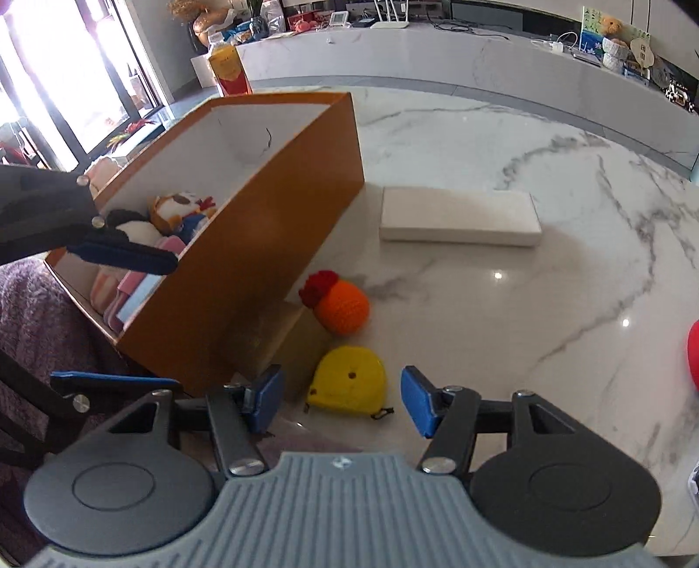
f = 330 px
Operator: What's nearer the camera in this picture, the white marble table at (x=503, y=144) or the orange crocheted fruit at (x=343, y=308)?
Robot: The orange crocheted fruit.
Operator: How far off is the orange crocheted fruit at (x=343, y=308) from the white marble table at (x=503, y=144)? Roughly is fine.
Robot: 35 cm.
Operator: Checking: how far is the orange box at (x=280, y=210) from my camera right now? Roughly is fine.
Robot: 26 cm.
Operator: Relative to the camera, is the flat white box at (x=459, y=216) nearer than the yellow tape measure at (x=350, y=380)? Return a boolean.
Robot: False
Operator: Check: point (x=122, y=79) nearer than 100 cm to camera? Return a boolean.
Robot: False
